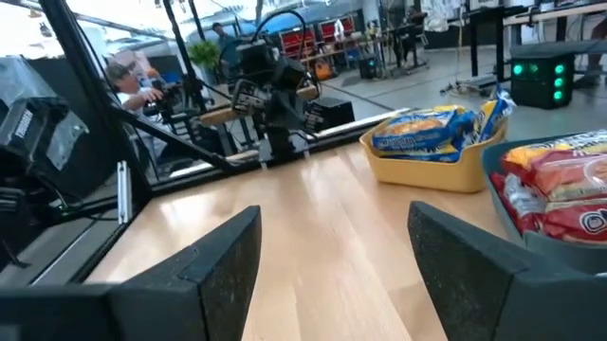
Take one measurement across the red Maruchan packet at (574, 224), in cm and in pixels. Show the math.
Physical size ≈ 2.9 cm
Edges: (574, 202), (574, 242)
Size in the image = 242 - 202 = 40 px
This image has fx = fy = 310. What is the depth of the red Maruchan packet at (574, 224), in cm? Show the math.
Distance from the camera = focal length * physical size / size in the image = 310 * 2.9 / 40 = 22.5 cm
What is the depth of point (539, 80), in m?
2.831
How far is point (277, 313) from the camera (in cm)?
31.8
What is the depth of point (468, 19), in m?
3.334
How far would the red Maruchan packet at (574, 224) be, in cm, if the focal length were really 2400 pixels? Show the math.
Distance from the camera = focal length * physical size / size in the image = 2400 * 2.9 / 40 = 174.0 cm
